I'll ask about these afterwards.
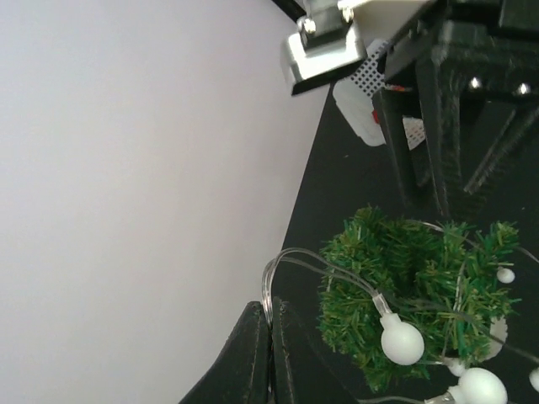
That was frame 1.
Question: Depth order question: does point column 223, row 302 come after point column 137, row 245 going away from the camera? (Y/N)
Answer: Y

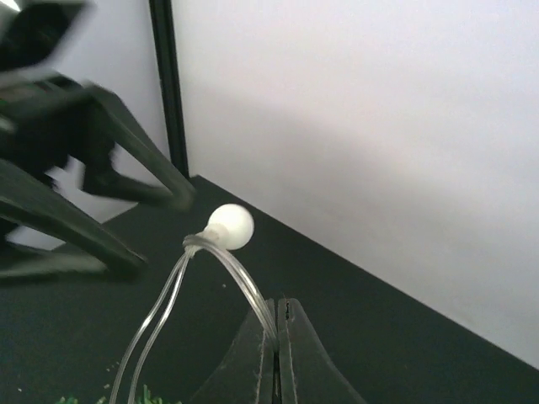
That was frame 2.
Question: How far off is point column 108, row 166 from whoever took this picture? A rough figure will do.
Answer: 8 inches

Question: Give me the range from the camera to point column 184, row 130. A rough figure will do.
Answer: 29 inches

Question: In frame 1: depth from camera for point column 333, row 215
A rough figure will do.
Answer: 29 inches

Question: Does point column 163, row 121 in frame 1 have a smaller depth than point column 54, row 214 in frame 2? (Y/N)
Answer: N

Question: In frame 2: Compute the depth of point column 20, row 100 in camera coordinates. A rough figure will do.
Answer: 6 inches

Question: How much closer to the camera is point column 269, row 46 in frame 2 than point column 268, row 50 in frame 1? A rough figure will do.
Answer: 14 inches

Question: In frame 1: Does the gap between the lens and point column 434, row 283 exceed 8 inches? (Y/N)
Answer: Y

